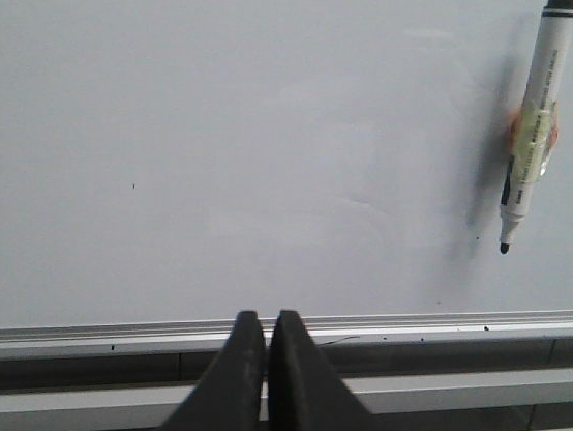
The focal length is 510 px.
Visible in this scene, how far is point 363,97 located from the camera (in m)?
0.268

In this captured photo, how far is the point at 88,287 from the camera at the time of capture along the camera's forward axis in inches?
11.18

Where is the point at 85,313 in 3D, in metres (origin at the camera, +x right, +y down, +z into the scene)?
(-0.115, 0.056, 0.291)

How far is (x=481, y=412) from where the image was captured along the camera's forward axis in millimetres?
378

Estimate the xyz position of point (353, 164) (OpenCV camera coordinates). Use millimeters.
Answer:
(37, -28, 282)

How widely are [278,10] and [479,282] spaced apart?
8.12 inches

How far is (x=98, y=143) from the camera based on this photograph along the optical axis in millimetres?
253

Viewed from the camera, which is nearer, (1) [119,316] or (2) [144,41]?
(2) [144,41]

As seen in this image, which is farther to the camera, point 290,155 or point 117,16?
point 290,155

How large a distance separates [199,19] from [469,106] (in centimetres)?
15.0

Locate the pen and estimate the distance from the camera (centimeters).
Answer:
[531,124], 26.8 centimeters

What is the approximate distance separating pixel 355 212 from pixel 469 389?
6.30 inches

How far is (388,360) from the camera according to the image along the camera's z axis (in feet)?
1.141

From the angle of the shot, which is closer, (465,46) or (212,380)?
(212,380)

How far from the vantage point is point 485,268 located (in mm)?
326

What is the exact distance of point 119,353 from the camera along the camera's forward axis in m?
0.306

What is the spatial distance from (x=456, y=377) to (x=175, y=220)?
0.733 feet

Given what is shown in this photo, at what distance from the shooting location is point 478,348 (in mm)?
353
